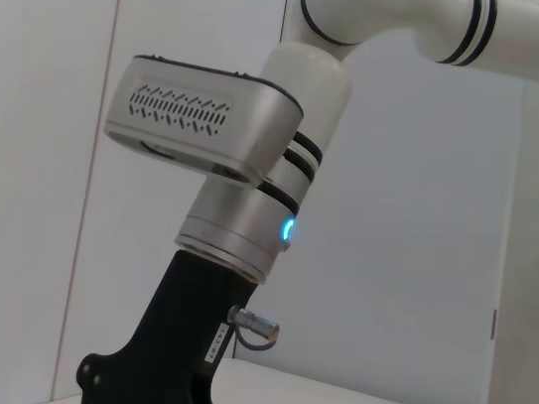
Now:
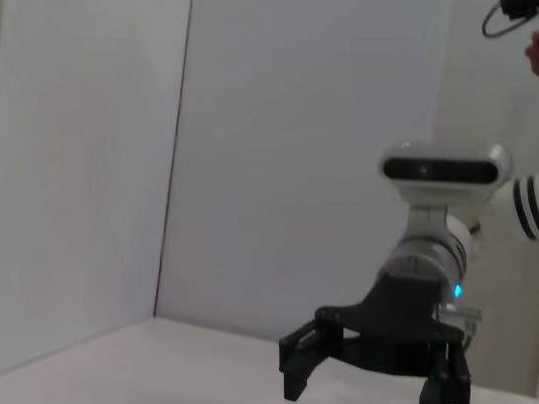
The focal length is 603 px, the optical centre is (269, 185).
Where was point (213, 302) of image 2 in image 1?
[290, 347]
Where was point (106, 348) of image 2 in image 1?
hidden
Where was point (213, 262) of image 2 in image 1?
[291, 307]
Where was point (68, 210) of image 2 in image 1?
[158, 244]
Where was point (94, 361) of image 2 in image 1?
hidden
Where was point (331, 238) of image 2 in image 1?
[408, 289]
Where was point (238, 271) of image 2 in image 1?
[315, 318]
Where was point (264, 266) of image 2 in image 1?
[341, 314]
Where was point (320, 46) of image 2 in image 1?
[399, 101]
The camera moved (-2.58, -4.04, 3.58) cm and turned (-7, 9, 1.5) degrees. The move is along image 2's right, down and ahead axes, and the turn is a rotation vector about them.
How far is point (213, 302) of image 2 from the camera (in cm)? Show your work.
In image 1: (290, 347)
Lens distortion: small
Corrected for the turn = (290, 347) rotated by (7, -9, -1.5) degrees = (199, 271)
Disparity in y = 271 − 302 = -31 px
Pixels from centre = 271 − 185 = 86 px
Depth = (focal length × move down − pixels from centre × move ahead) ÷ disparity = (603 × (-4.04) − 86 × 3.58) ÷ (-31) = (-2436.12 − 307.88) ÷ (-31) = -2744 ÷ (-31) = 88.5 cm
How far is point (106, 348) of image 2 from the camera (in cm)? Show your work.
In image 1: hidden, so can't triangulate
Depth ≈ 75.3 cm
